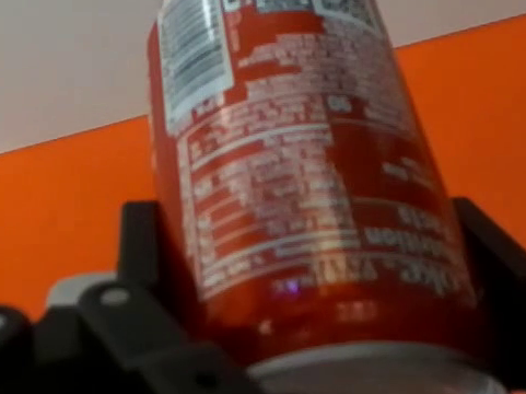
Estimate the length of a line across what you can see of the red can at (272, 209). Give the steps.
Actual size ≈ 5.2 cm
Endpoints: (171, 242), (434, 159)
Apparent size = sqrt((434 - 171)^2 + (242 - 159)^2) = 276 px
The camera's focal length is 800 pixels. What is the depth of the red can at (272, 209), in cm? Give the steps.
Depth = focal length * actual size / apparent size = 800 * 5.2 / 276 = 15.1 cm
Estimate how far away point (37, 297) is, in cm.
41.5
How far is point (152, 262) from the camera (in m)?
0.138
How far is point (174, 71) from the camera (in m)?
0.170
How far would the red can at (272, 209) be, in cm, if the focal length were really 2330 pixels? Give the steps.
Depth = focal length * actual size / apparent size = 2330 * 5.2 / 276 = 43.9 cm
